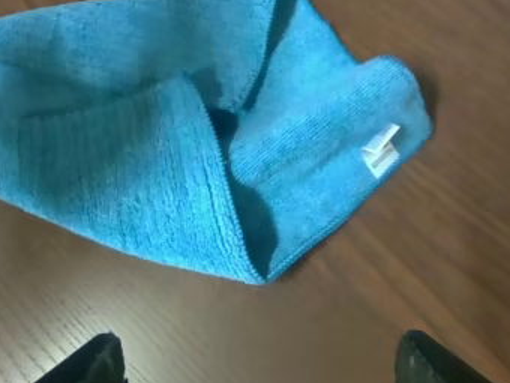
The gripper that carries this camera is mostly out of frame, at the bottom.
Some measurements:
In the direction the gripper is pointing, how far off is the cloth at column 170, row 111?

22.7 centimetres or so.

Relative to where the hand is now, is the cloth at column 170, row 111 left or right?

Should be left.

